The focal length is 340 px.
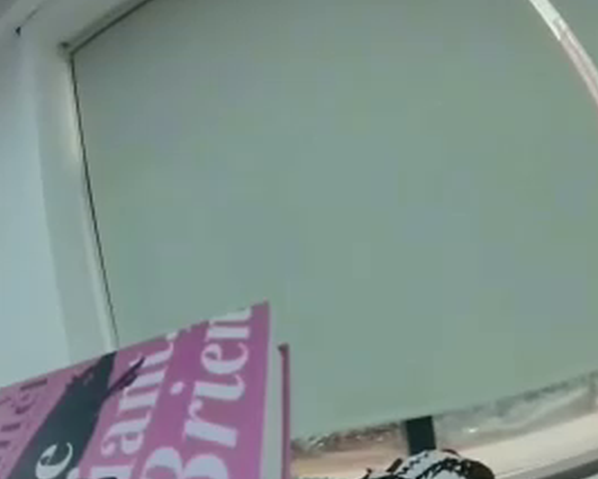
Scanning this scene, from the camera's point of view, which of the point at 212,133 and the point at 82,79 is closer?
the point at 212,133

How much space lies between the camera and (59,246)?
0.914m

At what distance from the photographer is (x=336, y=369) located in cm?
88.8

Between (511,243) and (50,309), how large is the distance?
1332 millimetres

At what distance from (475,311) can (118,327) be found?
1.088 meters

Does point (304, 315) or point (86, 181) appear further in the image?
point (86, 181)

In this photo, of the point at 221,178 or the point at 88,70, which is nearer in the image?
the point at 221,178

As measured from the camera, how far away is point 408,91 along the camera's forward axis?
100.8cm

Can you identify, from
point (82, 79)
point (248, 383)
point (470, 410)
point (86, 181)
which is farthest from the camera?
point (82, 79)

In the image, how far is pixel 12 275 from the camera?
889mm

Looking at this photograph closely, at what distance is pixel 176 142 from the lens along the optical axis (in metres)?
1.099

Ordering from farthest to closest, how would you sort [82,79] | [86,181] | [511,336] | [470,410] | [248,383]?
[82,79]
[86,181]
[470,410]
[511,336]
[248,383]

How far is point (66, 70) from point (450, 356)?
1.812 meters

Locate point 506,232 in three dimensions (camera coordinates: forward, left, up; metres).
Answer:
(0.896, -0.551, 0.035)

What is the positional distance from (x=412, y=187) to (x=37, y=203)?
115.5cm

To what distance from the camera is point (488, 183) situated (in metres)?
0.927

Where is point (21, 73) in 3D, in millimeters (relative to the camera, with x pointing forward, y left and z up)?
(1083, 1077, 773)

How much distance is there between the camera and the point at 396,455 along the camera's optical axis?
0.911 m

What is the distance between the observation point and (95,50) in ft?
4.171

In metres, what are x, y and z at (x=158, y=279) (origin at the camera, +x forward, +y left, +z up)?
(1.016, 0.445, -0.121)

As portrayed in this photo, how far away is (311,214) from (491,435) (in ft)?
2.836

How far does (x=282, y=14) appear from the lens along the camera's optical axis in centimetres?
112.9

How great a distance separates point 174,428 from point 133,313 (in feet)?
3.450
